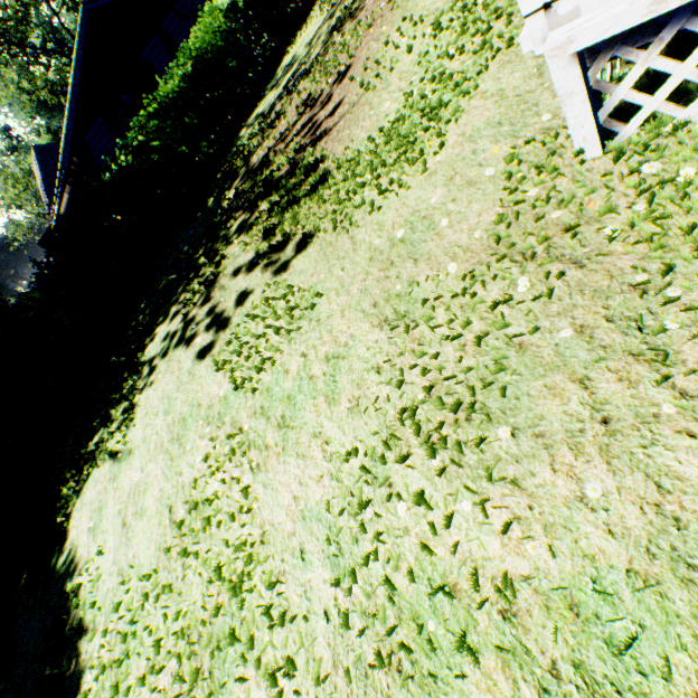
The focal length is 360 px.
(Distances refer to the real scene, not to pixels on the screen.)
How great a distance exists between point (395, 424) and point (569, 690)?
61.3 inches

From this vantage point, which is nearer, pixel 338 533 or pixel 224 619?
pixel 338 533

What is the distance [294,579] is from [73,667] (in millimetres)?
3485

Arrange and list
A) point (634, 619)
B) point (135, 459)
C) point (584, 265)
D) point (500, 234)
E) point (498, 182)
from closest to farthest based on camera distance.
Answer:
point (634, 619), point (584, 265), point (500, 234), point (498, 182), point (135, 459)

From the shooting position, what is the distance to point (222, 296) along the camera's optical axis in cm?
621

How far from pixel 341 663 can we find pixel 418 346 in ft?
7.36

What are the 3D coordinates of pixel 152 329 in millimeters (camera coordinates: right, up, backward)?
(-4488, 454, -8218)

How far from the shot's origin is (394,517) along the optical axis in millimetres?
2406

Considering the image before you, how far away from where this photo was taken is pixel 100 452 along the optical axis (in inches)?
265

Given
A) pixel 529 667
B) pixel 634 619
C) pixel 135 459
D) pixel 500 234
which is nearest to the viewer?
pixel 634 619

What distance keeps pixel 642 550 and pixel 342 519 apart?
71.4 inches

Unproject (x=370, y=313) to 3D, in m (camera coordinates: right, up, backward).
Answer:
(0.22, 0.35, -3.54)

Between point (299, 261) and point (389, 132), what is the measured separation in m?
2.10

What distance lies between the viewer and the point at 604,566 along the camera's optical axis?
1573mm

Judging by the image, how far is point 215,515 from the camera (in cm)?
357

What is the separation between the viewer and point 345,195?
492cm

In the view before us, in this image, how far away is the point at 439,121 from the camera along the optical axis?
4171 millimetres

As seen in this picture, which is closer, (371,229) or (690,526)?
(690,526)

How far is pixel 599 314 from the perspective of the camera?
2102 mm

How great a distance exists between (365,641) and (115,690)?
2.72 metres

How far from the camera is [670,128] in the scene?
2.33 m

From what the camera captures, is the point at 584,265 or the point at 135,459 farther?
the point at 135,459

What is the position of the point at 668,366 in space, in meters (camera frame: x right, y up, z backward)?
(1.56, -0.08, -1.74)
